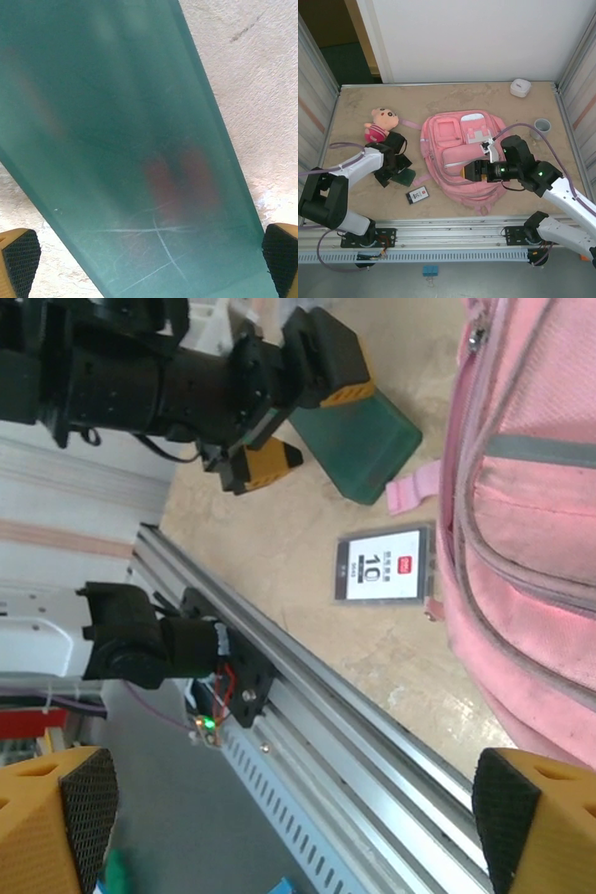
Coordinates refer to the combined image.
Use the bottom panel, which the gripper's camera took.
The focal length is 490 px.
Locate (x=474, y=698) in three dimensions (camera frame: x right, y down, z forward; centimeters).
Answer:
(10.7, 6.2, 29.6)

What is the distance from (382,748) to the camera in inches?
13.74

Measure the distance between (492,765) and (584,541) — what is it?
0.404ft

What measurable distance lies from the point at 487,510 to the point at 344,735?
228 millimetres

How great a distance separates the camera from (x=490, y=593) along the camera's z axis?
21.4 cm

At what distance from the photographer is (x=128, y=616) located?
42.7 cm

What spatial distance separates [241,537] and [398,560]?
0.225 meters

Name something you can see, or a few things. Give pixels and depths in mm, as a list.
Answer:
- student bag (592, 484): 173 mm

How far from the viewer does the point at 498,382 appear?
0.697 feet

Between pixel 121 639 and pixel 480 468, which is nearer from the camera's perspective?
pixel 480 468

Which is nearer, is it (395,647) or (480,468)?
(480,468)

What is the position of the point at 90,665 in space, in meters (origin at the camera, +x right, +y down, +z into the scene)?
(-0.174, 0.058, 0.406)

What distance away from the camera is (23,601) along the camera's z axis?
1.273ft

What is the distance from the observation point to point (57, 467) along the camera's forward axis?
65.5 cm

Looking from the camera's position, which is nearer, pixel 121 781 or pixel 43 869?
pixel 43 869

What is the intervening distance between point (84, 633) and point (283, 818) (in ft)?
0.755

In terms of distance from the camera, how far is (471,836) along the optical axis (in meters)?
0.288

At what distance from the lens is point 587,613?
0.175m
